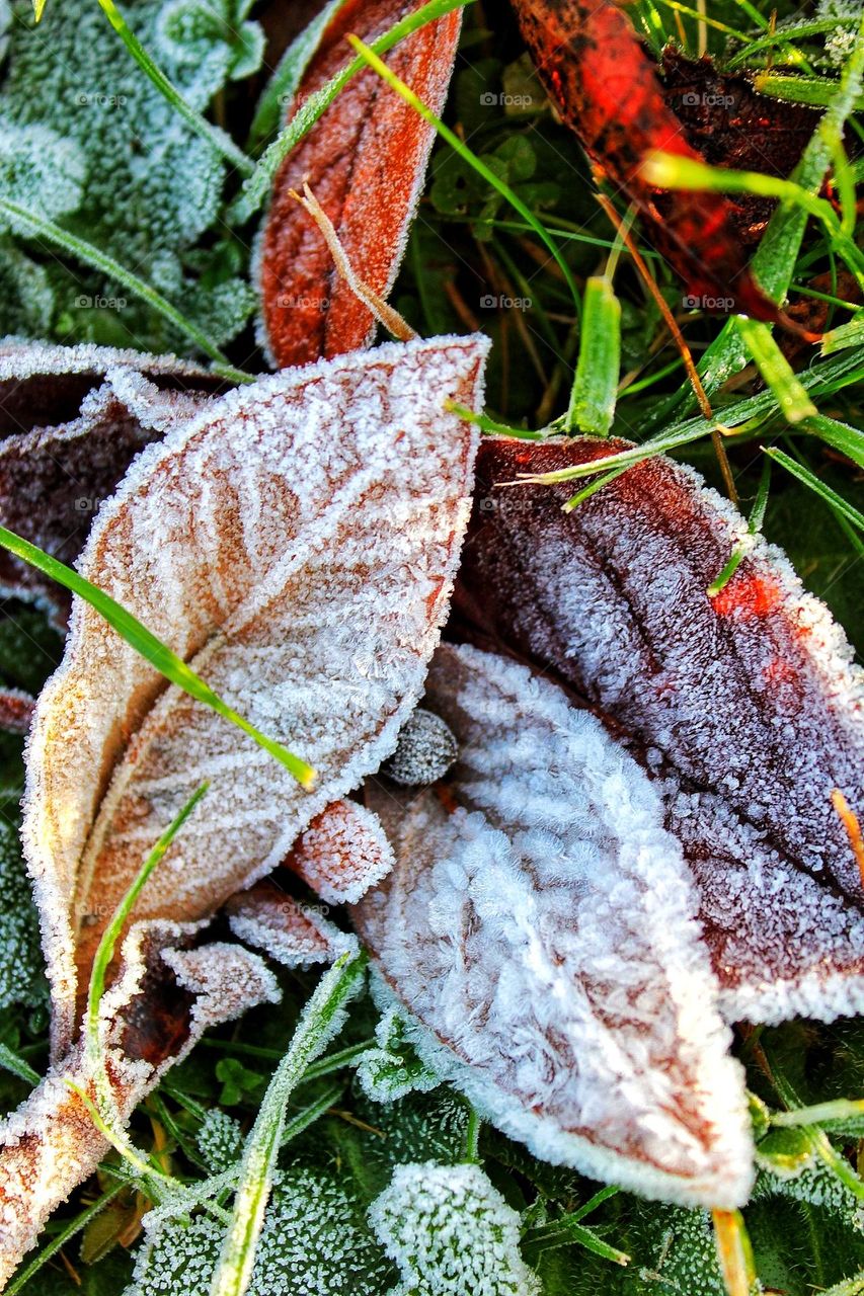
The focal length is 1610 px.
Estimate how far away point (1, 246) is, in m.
0.174
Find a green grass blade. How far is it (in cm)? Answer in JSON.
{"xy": [123, 920], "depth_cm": 14.8}
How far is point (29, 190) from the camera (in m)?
0.171
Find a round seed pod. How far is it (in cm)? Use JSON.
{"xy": [421, 750], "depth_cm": 15.8}
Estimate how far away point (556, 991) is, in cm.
14.2
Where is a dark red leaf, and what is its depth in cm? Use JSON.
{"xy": [694, 698], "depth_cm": 14.9}
